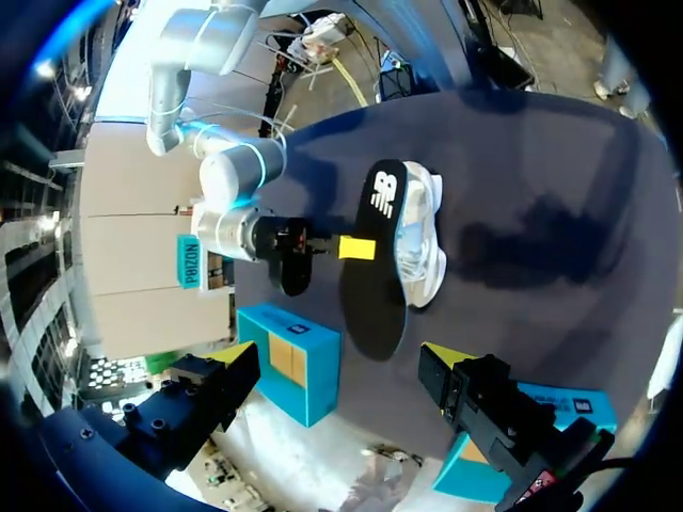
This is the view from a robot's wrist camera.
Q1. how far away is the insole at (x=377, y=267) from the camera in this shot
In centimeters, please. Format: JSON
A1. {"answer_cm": 25.9}

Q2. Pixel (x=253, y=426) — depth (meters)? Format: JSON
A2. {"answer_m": 3.056}

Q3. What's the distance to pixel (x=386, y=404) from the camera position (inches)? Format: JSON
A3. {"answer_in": 20.9}

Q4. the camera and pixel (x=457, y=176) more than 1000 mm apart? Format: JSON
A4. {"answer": false}

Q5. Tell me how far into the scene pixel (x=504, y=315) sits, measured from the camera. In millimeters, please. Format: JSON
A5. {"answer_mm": 357}

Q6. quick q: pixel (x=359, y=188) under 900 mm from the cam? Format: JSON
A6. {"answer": true}

